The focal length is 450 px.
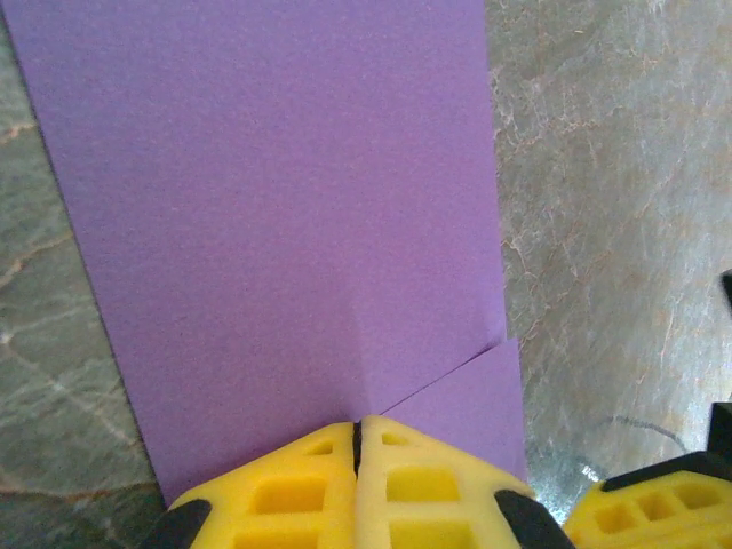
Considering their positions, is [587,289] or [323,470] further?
[587,289]

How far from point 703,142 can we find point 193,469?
14.83 inches

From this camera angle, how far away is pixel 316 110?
0.277 feet

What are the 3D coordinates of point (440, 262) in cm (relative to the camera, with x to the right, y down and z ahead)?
(2.0, -0.3, 11.3)

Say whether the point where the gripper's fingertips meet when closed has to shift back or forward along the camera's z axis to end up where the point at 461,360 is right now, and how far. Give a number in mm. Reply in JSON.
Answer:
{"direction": "forward", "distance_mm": 29}

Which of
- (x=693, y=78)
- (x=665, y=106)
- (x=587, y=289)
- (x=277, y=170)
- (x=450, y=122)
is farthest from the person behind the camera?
(x=693, y=78)

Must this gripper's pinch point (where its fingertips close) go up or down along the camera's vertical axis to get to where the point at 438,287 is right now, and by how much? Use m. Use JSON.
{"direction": "up", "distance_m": 0.032}

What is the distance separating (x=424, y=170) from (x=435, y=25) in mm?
35

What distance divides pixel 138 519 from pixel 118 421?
0.016m

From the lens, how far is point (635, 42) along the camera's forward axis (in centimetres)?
20.2

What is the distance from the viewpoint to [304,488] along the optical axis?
72 mm

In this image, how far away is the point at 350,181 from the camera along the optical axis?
9.1cm

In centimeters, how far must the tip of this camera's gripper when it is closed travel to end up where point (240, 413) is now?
2.9

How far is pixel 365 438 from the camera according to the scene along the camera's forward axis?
8.0 centimetres

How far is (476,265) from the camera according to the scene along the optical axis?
124 mm

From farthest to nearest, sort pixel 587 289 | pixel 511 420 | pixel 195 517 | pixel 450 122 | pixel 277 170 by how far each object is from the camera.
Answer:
pixel 587 289 → pixel 511 420 → pixel 450 122 → pixel 277 170 → pixel 195 517

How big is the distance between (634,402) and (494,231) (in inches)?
6.72

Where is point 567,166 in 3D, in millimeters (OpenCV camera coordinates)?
(75, -39, 161)

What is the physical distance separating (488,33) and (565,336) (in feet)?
0.359

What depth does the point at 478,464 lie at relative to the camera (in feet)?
0.230

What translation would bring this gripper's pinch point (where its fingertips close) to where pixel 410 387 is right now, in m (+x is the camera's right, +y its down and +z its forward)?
(0.011, -0.008, 0.015)

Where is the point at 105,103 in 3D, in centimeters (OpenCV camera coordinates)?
(-3.5, -2.3, 6.1)

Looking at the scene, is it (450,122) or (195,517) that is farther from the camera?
(450,122)

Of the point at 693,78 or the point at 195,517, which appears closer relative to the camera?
the point at 195,517

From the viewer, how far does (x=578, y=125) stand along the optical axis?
0.165m

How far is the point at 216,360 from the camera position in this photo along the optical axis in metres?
0.074
